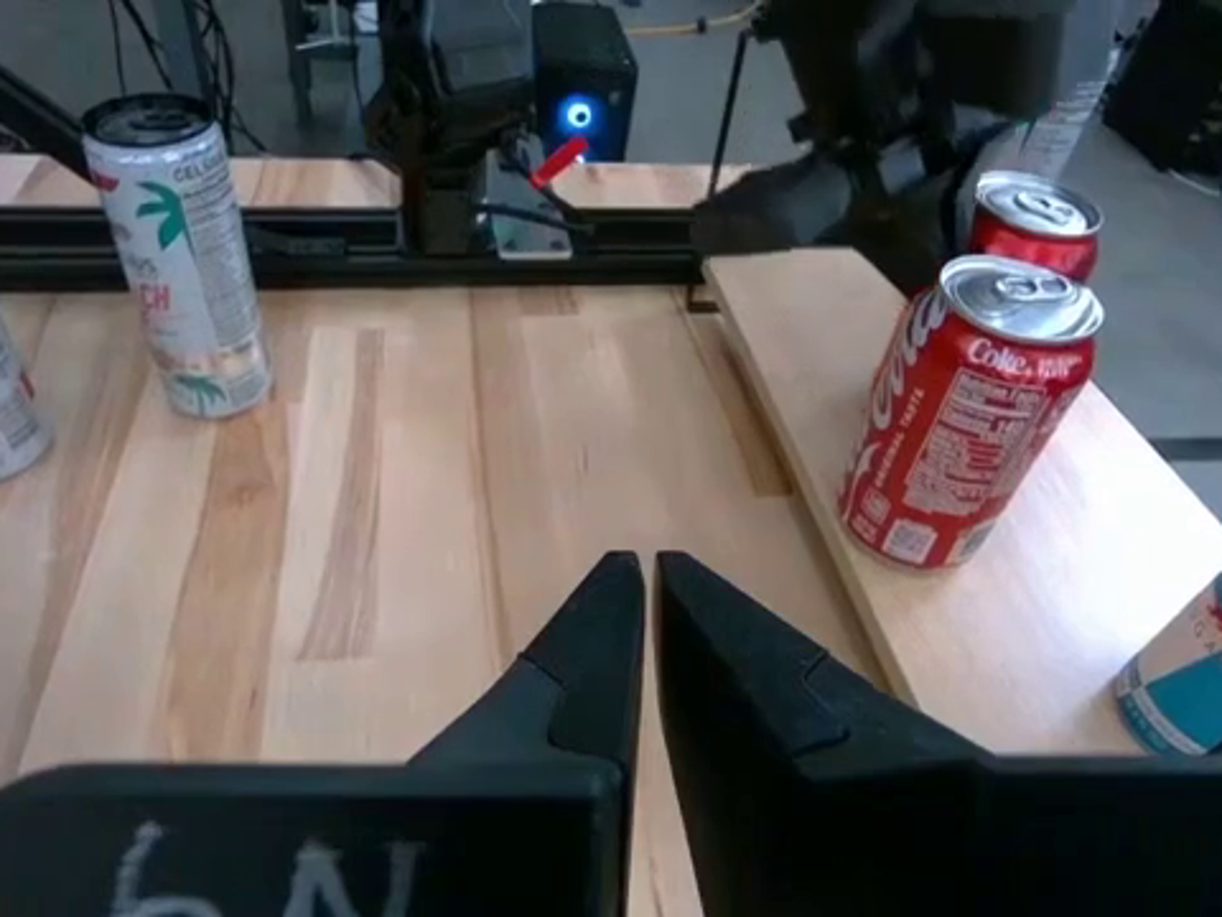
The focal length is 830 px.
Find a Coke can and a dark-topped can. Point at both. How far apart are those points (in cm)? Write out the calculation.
Coke can: pixel (1037, 220), depth ≈ 34.1 cm
Dark-topped can: pixel (156, 141), depth ≈ 35.0 cm
Gap across the image ≈ 37.2 cm
Depth gap = 35.0 − 34.1 = 0.9 cm
Straight-line distance = √(gap across the image² + depth gap²) = √(37.2² + 0.9²) = 37.2 cm
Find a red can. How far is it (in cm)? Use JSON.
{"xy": [986, 365], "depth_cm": 28.1}
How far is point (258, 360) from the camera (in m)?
0.445
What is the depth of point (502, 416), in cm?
47.3
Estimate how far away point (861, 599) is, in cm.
35.2
